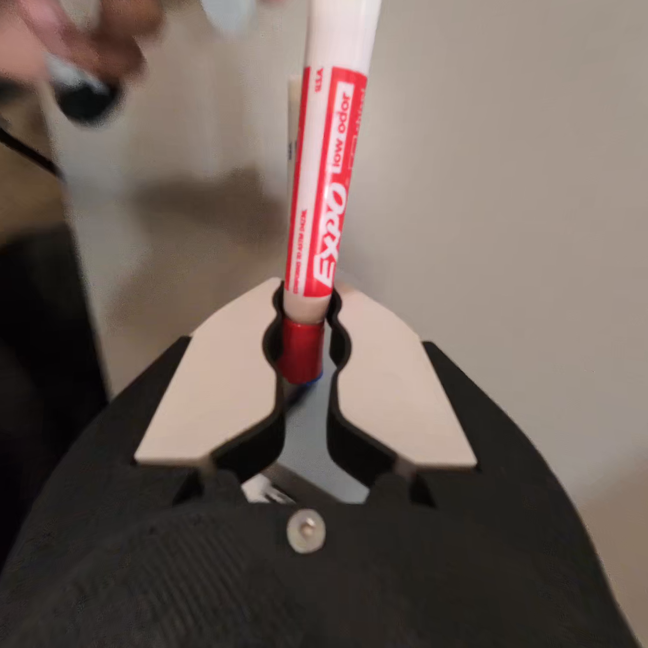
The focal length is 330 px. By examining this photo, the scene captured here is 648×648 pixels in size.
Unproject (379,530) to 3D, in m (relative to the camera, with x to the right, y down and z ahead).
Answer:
(0.008, 0.031, 0.053)

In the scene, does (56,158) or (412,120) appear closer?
(412,120)

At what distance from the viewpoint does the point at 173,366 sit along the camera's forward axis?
0.08 meters

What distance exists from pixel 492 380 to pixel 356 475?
0.14 metres

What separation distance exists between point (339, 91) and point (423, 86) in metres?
0.18

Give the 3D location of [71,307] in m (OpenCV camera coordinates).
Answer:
(-0.246, -0.017, 0.309)

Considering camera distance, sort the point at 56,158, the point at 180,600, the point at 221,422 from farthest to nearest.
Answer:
the point at 56,158 > the point at 221,422 > the point at 180,600

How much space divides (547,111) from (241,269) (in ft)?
0.71

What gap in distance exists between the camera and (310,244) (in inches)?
3.99

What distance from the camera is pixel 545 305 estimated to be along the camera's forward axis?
0.621ft

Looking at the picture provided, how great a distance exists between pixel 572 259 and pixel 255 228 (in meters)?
0.19

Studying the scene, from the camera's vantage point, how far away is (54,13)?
118 mm

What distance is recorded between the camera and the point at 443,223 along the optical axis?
20.2cm

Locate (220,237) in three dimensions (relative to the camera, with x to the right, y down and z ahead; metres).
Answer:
(-0.071, -0.059, 0.218)

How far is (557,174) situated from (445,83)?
0.09m

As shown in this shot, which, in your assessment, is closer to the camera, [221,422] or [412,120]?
[221,422]

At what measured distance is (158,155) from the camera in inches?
9.21

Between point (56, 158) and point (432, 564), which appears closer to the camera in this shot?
point (432, 564)

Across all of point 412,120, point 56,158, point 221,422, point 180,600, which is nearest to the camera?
point 180,600

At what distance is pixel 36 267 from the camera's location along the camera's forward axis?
1.029 ft

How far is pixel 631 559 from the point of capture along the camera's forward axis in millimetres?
171

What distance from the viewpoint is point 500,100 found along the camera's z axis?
8.22 inches

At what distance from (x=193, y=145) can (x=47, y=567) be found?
25.4 centimetres
